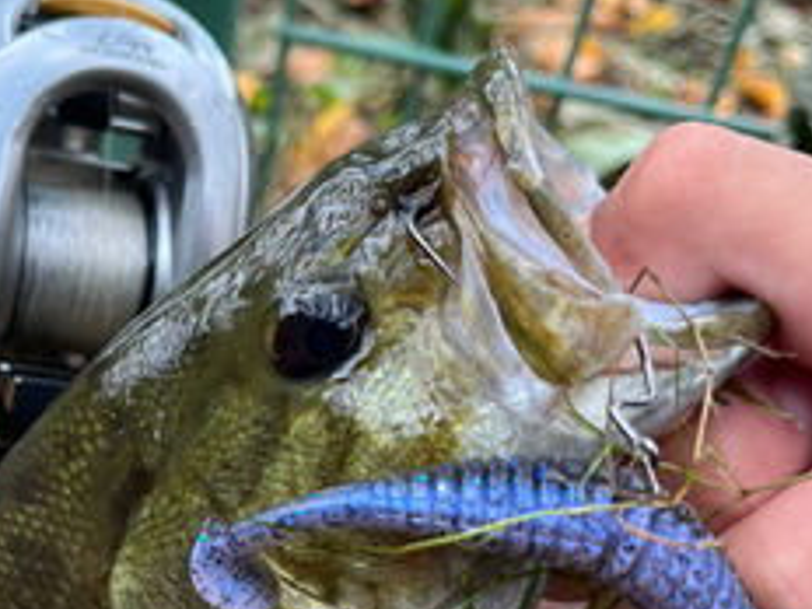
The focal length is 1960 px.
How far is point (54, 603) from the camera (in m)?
0.31
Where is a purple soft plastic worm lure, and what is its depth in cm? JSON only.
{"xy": [526, 537], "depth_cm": 25.7}
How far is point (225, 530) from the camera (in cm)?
27.7
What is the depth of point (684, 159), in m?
0.31
